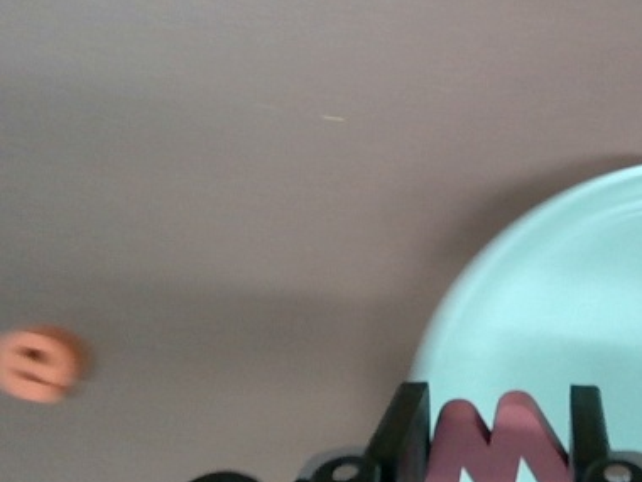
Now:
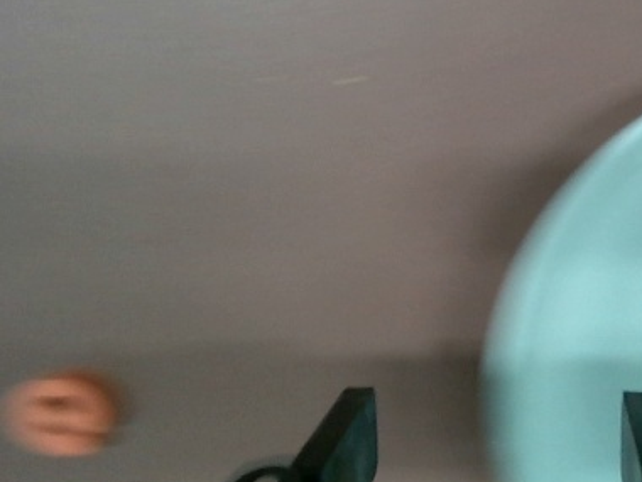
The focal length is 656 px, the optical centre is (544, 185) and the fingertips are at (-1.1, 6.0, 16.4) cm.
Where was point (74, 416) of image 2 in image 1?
[45, 368]
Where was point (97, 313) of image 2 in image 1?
[80, 281]
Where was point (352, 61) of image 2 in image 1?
[339, 101]
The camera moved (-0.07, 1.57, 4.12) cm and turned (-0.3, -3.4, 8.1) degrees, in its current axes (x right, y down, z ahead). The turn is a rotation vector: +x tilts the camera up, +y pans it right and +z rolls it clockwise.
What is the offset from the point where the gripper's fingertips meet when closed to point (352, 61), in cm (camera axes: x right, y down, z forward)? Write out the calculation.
In image 1: (339, 101)
Lens distortion: small
With the camera's turn undone = (339, 101) rotated by (0.3, 3.4, -8.1) degrees = (371, 125)
Parallax in y = 125 - 61 = 64 px
Pixels from centre = 125 - 185 = -60 px
Depth = (focal length × move down - pixels from centre × move ahead) / parallax = (656 × 1.57 - (-60) × 4.12) / 64 = (1029.92 - (-247.2)) / 64 = 1277.12 / 64 = 20.0 cm
Right of the camera = (x - centre x) × depth / focal length = (352 - 544) × 20.0 / 656 = -5.9 cm
Down from the camera = (y - centre y) × depth / focal length = (61 - 185) × 20.0 / 656 = -3.8 cm
Offset = (right, down, depth) - fingertips = (-5.9, -3.8, 20.0) - (-1.1, 6.0, 16.4) = (-4.8, -9.8, 3.6) cm
If I closed now, would that point be between the fingertips? no
